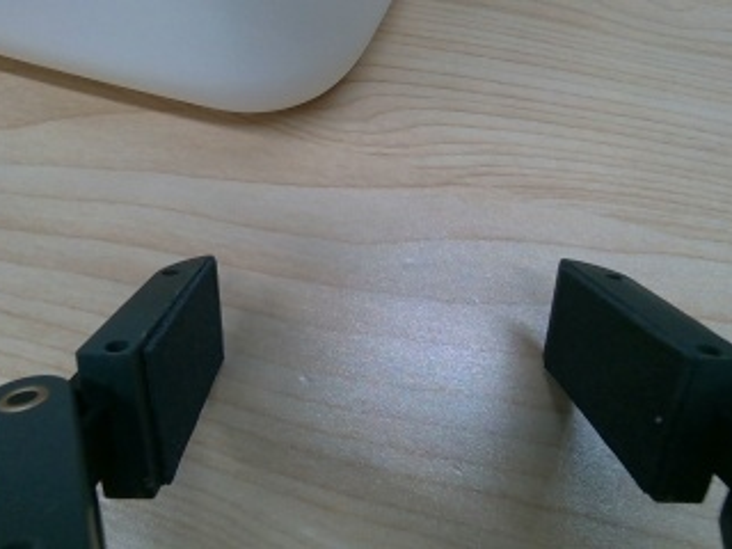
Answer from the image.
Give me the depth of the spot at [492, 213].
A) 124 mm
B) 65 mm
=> A
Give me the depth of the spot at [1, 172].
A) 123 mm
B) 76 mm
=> A
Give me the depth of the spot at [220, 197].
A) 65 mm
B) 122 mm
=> B
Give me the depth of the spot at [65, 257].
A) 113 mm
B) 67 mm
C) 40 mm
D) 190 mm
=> A
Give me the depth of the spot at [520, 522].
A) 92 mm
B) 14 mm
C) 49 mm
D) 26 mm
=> A
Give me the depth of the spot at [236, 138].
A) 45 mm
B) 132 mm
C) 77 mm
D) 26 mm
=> B
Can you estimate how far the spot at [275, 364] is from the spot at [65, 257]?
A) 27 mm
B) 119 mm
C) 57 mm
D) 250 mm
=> C
